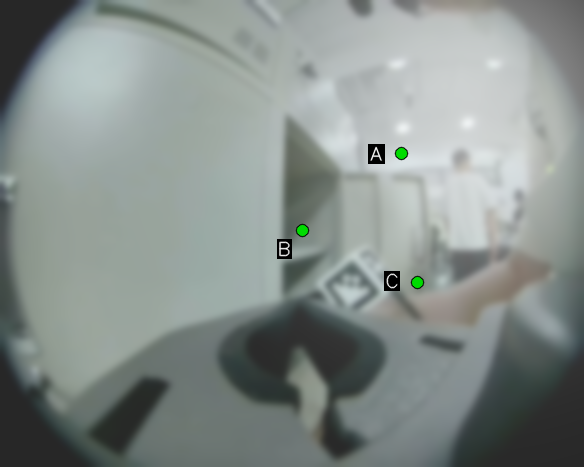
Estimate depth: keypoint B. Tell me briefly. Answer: Around 49.5 cm.
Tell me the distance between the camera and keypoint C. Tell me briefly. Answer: About 31.1 cm from the camera.
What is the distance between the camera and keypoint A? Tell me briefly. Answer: 446.0 cm from the camera.
